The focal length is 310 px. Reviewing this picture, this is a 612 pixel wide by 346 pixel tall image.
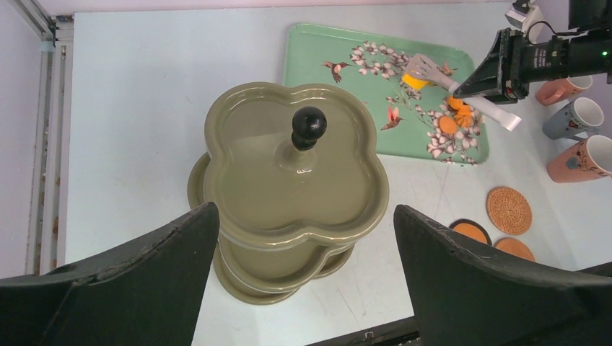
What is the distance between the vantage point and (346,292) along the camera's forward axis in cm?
52.6

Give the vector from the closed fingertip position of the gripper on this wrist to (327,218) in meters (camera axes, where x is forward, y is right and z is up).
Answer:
(0.148, 0.021, -0.025)

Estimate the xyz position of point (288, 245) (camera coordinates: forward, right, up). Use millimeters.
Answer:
(275, -18, -64)

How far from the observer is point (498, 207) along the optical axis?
626 mm

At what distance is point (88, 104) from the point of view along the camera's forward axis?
0.567 meters

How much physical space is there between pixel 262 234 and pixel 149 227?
330 millimetres

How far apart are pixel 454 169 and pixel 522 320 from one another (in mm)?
640

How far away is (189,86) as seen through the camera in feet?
2.011

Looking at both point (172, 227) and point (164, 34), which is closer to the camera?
point (172, 227)

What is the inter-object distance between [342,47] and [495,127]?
1.291 feet

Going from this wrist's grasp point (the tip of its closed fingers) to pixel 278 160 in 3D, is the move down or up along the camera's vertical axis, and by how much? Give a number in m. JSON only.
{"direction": "up", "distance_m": 0.031}

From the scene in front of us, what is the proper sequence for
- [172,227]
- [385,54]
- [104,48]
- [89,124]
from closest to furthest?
1. [172,227]
2. [89,124]
3. [104,48]
4. [385,54]

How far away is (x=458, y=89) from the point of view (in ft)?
1.797

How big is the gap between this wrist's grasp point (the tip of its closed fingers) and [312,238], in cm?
13.8

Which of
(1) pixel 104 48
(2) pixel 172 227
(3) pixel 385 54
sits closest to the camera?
(2) pixel 172 227

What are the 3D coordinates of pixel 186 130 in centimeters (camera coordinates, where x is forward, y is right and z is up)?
(58.0, -22.8, 8.0)

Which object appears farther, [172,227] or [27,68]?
[27,68]

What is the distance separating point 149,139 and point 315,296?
40.6 cm

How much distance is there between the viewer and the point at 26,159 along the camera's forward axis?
20.86 inches

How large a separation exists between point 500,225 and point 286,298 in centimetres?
44.4

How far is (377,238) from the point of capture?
567 millimetres

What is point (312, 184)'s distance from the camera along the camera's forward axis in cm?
30.9

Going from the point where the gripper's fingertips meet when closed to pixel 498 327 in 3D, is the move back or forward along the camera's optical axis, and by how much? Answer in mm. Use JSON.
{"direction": "back", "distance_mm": 80}

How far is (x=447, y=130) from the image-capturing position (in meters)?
0.664

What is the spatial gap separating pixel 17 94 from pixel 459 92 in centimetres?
77.2

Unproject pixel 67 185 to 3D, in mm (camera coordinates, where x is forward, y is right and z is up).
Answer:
(518, -406, -20)

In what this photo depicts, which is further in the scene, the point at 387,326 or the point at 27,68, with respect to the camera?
the point at 27,68
